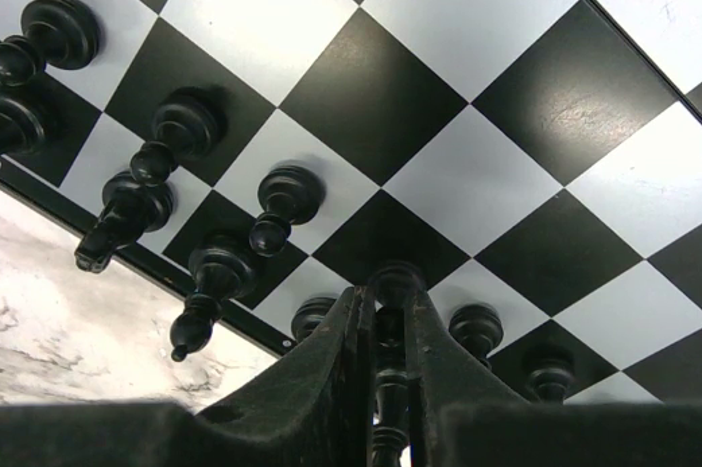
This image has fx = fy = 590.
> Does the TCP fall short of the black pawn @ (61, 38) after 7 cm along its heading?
No.
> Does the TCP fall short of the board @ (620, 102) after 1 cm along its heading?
Yes.
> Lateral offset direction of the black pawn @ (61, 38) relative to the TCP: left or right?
It's left for the black pawn @ (61, 38).
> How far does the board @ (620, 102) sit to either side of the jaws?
5 cm to the right, approximately.
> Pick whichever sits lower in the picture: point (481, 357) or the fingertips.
In the picture, point (481, 357) appears lower than the fingertips.
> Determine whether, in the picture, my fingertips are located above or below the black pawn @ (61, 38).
In the picture, the fingertips are below the black pawn @ (61, 38).
